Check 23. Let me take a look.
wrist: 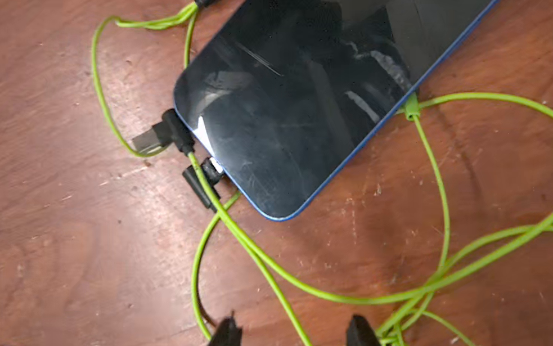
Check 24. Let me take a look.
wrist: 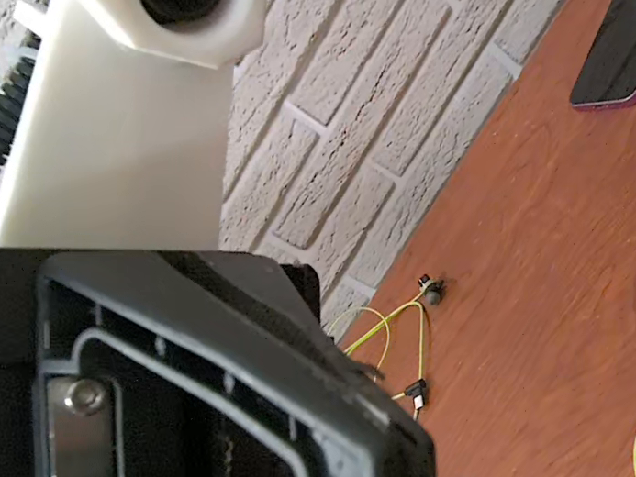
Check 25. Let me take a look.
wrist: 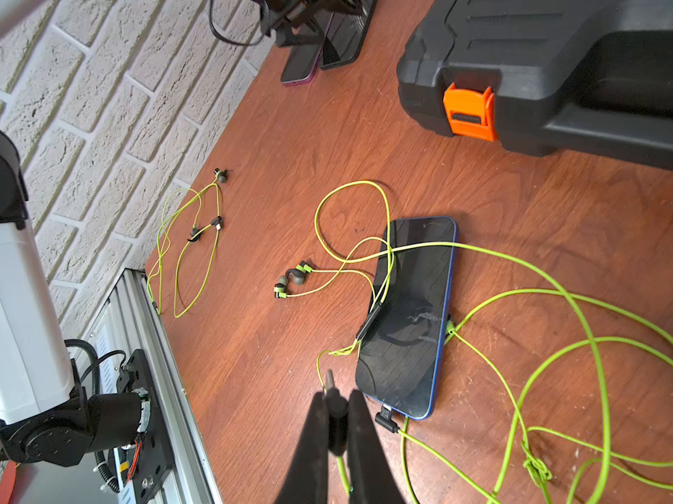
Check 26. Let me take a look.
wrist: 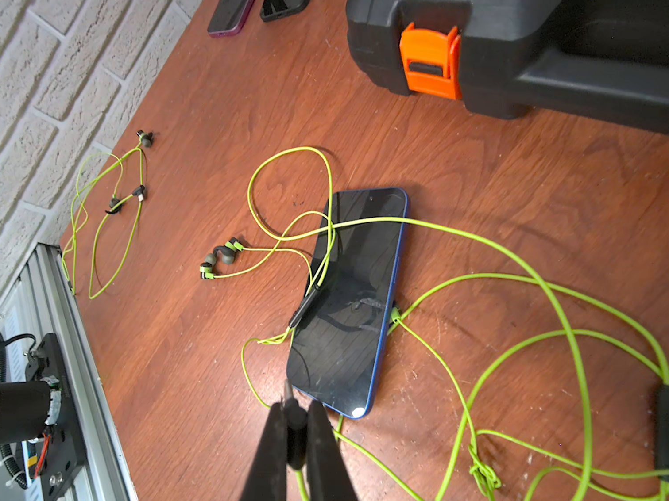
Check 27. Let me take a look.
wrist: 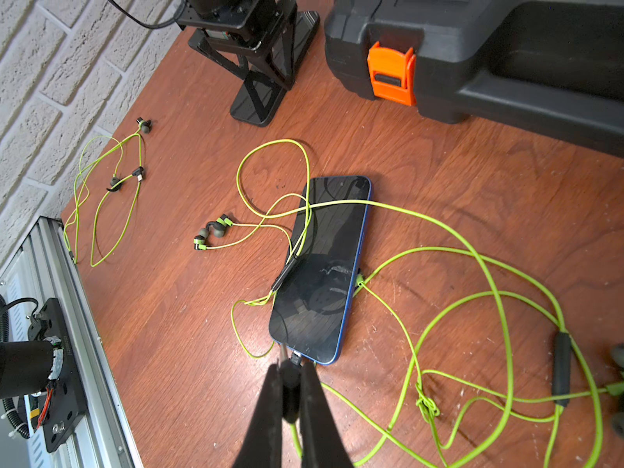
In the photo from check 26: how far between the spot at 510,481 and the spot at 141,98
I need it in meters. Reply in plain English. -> Looks like 0.653 meters.
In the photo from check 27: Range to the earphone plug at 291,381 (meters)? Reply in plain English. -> That's 0.082 meters.
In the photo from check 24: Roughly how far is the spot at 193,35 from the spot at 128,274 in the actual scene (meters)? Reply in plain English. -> I get 0.054 meters.
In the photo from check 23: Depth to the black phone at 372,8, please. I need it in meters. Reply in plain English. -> The depth is 0.130 meters.
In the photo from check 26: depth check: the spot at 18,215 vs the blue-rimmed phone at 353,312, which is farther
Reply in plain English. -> Farther: the spot at 18,215
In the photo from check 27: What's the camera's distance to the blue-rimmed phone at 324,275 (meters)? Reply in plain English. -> The camera is 0.218 meters from the blue-rimmed phone at 324,275.
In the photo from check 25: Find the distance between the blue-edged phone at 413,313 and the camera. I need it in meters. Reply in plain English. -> Around 0.222 meters.
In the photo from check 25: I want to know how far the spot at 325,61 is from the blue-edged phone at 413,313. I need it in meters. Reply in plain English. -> Straight line: 0.348 meters.
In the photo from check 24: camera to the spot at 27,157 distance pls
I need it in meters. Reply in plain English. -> Around 0.148 meters.
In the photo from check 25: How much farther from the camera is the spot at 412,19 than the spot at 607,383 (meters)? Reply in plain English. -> 0.164 meters.
